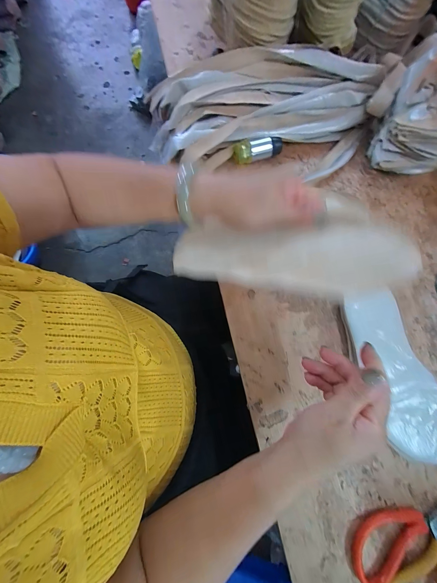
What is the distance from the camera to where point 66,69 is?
4.889 feet

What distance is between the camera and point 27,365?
0.525 feet

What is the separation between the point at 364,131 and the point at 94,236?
112.7 centimetres

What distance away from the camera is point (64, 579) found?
0.446 feet

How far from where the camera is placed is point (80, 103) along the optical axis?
4.608 ft

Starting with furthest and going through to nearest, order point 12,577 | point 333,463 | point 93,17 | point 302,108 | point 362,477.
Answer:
point 93,17 → point 302,108 → point 362,477 → point 333,463 → point 12,577

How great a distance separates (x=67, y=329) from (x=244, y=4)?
553 mm

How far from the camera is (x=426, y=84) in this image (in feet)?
1.121

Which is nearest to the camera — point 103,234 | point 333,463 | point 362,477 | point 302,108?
point 333,463

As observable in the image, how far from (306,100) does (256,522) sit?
0.577m

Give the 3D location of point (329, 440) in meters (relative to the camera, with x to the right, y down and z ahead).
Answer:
(0.097, 0.130, 0.198)

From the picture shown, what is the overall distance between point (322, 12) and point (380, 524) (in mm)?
742

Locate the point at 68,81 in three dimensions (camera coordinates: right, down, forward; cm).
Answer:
(-98.4, -138.1, 149.0)

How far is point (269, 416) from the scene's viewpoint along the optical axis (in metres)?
0.307

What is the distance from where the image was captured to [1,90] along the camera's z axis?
1.344m

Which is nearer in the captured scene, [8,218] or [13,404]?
[13,404]

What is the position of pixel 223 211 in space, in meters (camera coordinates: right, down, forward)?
(0.006, -0.093, 0.264)

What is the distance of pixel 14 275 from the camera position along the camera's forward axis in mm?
171

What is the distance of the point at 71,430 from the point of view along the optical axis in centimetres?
16.5

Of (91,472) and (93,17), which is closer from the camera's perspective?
(91,472)

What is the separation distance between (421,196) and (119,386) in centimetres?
55.8

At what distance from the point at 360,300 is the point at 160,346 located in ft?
0.966

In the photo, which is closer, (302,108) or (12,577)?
(12,577)
